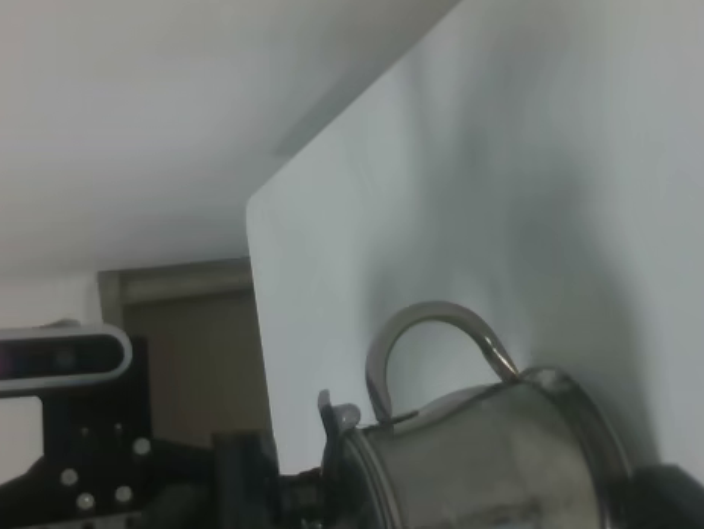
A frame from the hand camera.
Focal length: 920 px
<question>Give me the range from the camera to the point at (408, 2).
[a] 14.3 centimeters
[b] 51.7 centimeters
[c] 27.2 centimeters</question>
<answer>[b]</answer>
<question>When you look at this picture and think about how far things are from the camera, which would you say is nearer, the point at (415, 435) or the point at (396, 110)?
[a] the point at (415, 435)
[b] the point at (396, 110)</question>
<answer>[a]</answer>
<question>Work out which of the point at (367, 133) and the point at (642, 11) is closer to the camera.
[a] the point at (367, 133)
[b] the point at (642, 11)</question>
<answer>[b]</answer>
